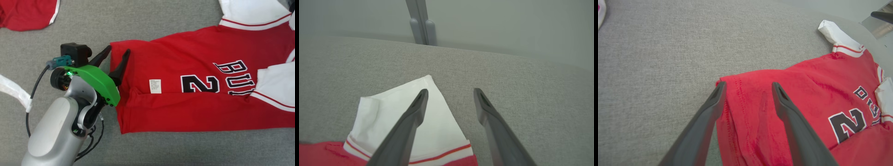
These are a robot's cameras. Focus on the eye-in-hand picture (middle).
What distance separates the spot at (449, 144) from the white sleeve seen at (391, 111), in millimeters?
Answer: 95 mm.
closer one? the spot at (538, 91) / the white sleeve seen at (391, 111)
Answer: The white sleeve seen at (391, 111).
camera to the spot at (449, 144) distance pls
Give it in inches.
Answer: 6.0 in.
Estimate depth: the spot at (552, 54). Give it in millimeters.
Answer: 496 mm.
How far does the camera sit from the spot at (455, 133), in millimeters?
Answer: 159 mm.
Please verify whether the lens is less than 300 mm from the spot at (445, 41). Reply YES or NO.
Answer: NO.
